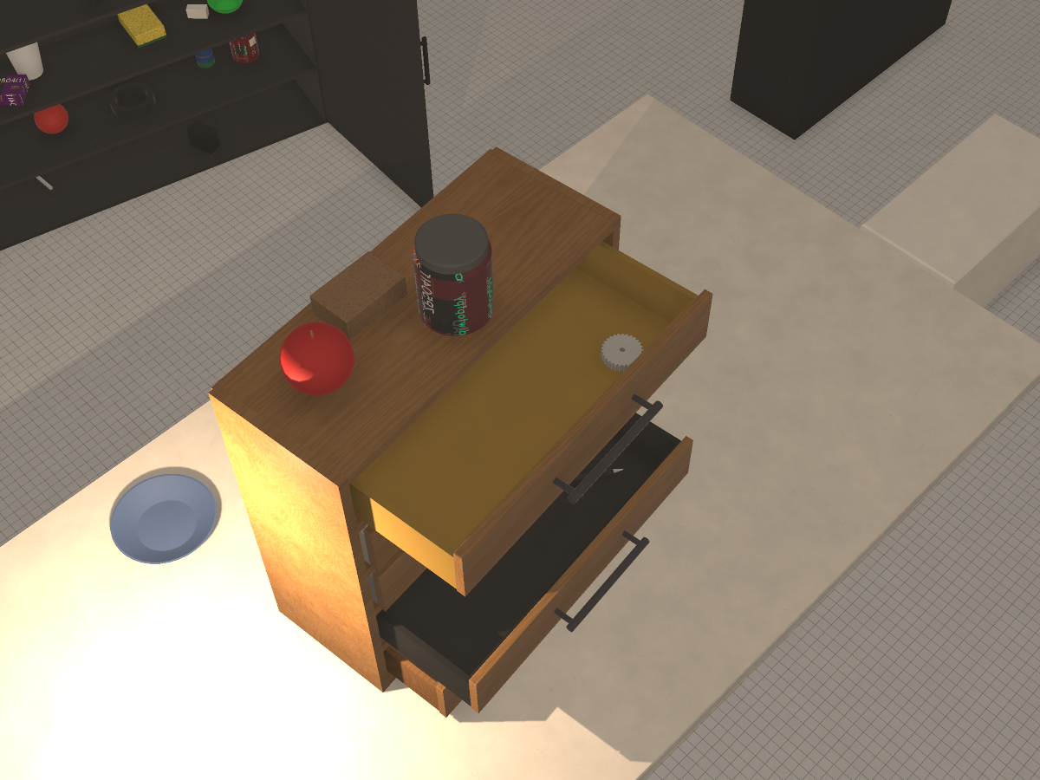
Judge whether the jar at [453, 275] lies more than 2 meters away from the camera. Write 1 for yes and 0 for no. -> 0
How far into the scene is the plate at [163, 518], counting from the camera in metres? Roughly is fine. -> 2.0 meters
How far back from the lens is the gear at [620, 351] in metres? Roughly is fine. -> 1.7 meters
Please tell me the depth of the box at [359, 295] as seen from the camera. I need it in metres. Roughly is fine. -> 1.6 meters
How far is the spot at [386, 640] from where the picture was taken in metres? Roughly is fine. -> 1.8 meters
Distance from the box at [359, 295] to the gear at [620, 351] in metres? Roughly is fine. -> 0.3 meters
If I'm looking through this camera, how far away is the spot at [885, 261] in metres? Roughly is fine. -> 2.3 meters
